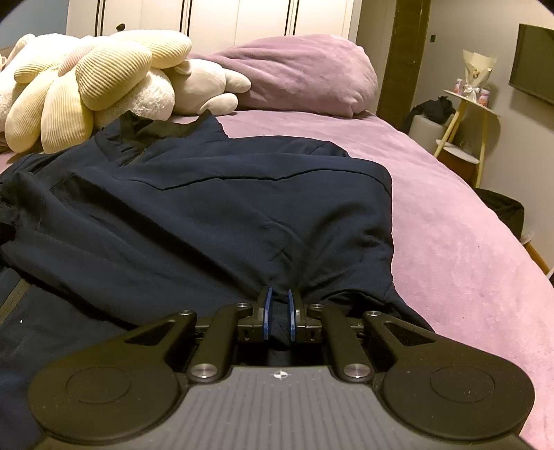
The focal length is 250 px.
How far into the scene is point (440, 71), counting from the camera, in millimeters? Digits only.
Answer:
1864
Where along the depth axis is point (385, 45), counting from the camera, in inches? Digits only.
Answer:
110.2
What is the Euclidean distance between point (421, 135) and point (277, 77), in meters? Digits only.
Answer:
1.796
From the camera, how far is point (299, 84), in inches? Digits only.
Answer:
22.2
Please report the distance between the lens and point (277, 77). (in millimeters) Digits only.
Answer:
565
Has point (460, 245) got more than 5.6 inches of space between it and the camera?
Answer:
Yes
